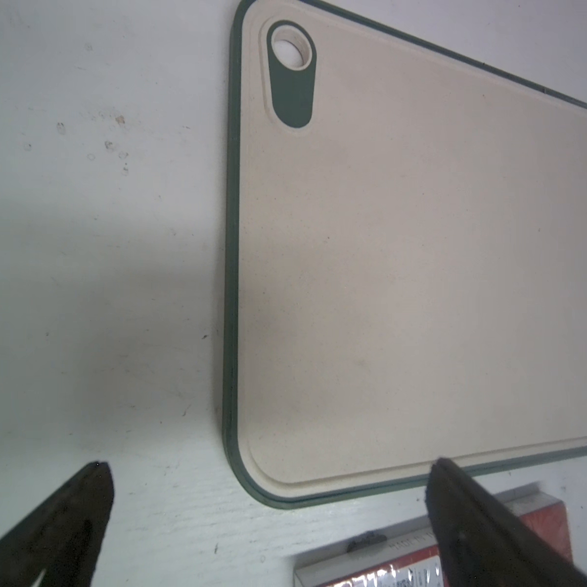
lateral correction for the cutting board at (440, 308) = right
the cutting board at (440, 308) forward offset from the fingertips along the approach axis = 127 mm
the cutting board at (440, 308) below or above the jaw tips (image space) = above
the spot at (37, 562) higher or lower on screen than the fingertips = lower
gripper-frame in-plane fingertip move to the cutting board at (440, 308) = 112 mm right; 21 mm down
